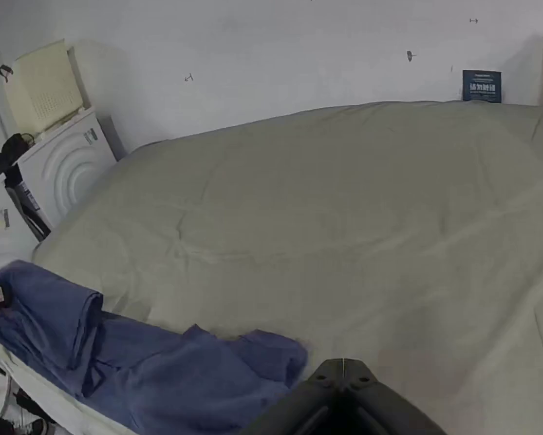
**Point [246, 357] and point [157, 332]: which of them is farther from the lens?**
point [157, 332]

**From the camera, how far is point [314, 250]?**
roughly 40.9 centimetres

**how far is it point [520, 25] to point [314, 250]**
roughly 121.9 centimetres

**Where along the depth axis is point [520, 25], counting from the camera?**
roughly 60.5 centimetres

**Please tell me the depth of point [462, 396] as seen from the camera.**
roughly 18.5 centimetres

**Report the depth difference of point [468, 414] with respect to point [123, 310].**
roughly -27.4 centimetres

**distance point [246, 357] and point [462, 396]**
roughly 24.0 centimetres

